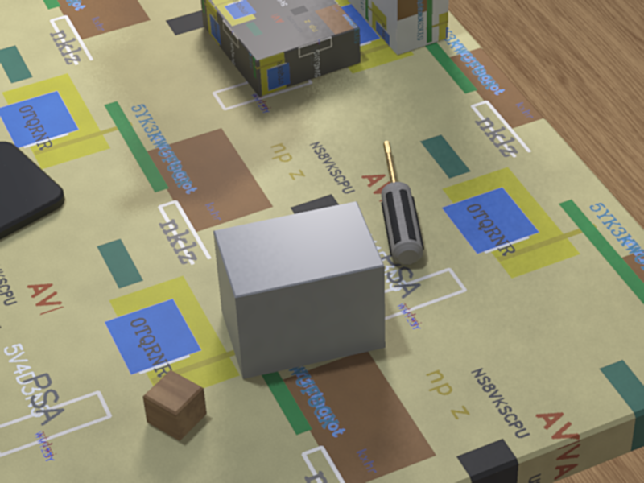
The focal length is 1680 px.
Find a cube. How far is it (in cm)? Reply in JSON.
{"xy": [175, 405], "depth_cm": 81.1}
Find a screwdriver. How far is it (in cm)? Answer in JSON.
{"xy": [400, 217], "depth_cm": 90.9}
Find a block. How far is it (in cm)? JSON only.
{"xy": [301, 289], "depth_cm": 81.8}
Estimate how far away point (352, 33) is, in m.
1.02
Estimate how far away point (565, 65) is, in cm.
232.7
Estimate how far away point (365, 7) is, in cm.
106.4
